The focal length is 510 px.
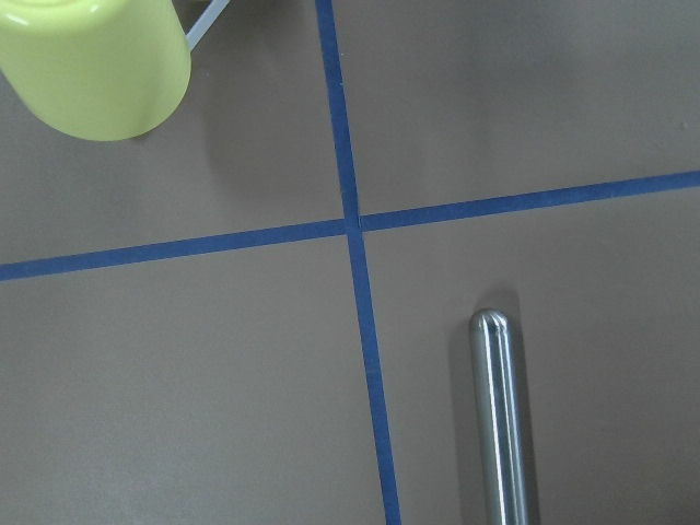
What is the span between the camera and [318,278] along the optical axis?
1.031 ft

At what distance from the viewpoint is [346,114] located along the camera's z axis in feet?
0.998

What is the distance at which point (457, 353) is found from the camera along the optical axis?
32.0cm

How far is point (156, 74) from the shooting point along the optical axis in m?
0.197

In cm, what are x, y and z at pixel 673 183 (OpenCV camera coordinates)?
(19.7, -5.0, 31.0)

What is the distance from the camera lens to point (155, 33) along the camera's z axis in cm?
18.1

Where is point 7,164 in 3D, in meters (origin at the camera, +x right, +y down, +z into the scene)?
(-0.207, -0.061, 0.305)

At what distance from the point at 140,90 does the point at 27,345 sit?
0.207 meters

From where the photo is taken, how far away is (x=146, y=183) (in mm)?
307

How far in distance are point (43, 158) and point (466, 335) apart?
11.01 inches

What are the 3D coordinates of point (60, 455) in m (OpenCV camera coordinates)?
(-0.185, 0.122, 0.324)

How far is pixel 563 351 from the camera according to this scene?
32.1 centimetres

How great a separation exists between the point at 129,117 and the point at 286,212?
0.117m

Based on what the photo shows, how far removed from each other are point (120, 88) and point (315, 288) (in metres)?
0.163

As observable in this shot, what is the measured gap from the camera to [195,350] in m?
0.318

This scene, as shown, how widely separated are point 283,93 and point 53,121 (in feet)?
0.436

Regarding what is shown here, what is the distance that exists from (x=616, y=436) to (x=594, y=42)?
0.807 feet

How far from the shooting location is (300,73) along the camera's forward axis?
301 millimetres
